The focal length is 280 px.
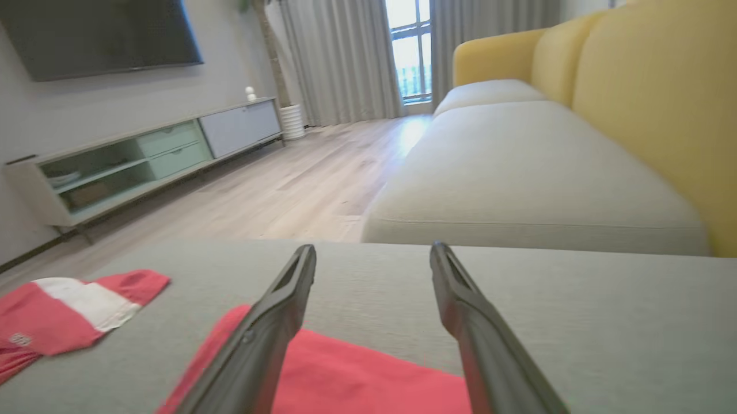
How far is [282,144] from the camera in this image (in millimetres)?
3187

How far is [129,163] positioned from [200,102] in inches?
41.16

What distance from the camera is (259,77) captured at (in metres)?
3.134

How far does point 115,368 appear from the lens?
26.1 centimetres

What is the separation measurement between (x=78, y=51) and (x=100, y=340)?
234.8 cm

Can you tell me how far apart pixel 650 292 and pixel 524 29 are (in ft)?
11.430

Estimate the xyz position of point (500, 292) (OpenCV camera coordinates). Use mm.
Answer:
(127, 60, 270)

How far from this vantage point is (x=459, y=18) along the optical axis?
2.872 metres

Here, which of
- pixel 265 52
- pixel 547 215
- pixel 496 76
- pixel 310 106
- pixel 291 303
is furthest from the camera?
pixel 310 106

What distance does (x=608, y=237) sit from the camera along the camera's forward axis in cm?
41.0

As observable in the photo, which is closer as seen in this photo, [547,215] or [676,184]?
[547,215]

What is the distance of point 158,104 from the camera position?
85.48 inches

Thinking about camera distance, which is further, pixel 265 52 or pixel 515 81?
pixel 265 52

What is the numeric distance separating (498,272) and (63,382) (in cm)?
44.7

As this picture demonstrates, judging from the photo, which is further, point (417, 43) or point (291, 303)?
point (417, 43)

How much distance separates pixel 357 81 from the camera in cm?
351.3

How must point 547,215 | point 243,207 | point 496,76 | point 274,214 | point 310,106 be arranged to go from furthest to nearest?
point 310,106, point 496,76, point 243,207, point 274,214, point 547,215

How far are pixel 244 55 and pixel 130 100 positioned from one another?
1.368 metres

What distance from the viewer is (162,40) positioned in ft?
6.888

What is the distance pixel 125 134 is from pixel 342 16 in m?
2.700

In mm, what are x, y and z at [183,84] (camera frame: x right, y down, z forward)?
(-1572, -1243, 2353)

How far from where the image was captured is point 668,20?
552 mm

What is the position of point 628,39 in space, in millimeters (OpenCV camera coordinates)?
(700, -516, 718)
